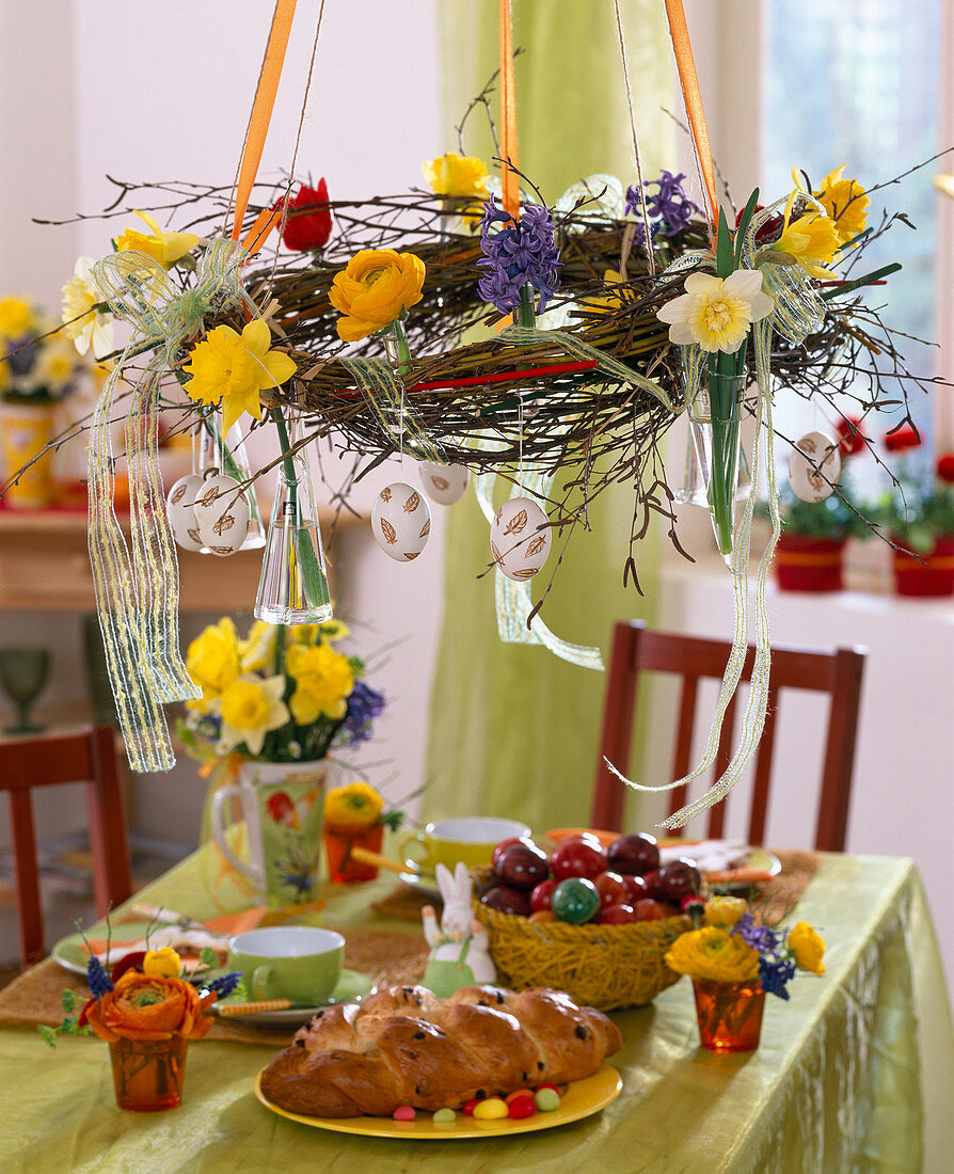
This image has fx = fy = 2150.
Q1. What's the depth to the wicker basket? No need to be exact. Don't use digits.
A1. two hundred nine centimetres

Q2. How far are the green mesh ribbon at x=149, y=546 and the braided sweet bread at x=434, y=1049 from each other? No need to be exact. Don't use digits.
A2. fifty-two centimetres

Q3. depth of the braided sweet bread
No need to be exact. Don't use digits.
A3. one hundred ninety centimetres

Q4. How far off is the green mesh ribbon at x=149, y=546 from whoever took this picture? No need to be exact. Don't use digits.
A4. one hundred seventy-five centimetres

